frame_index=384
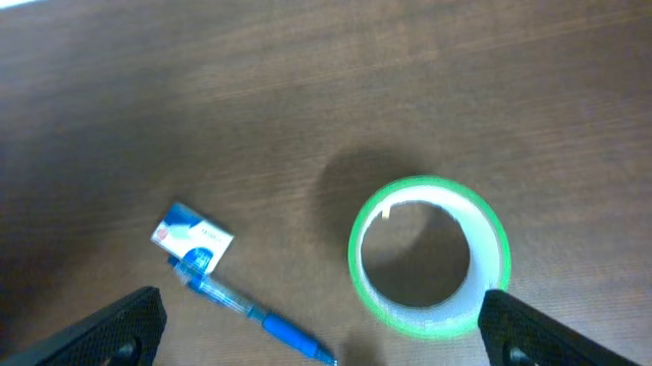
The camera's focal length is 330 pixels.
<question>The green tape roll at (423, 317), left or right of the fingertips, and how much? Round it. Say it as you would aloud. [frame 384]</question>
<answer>Right six centimetres.</answer>
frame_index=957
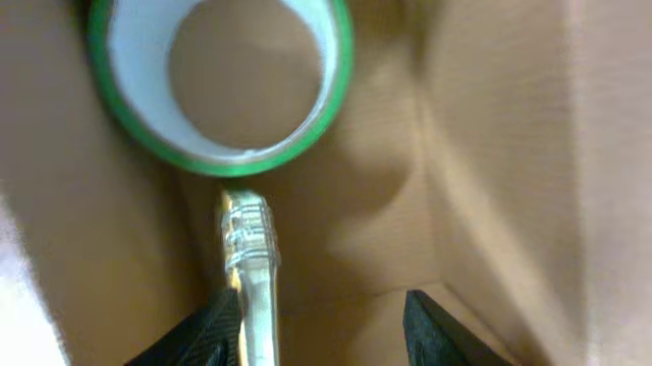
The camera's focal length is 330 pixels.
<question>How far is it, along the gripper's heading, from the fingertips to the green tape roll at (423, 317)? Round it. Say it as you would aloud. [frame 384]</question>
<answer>Eight centimetres.</answer>
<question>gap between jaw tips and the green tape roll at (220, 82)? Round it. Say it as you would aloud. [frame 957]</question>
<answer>Twelve centimetres.</answer>
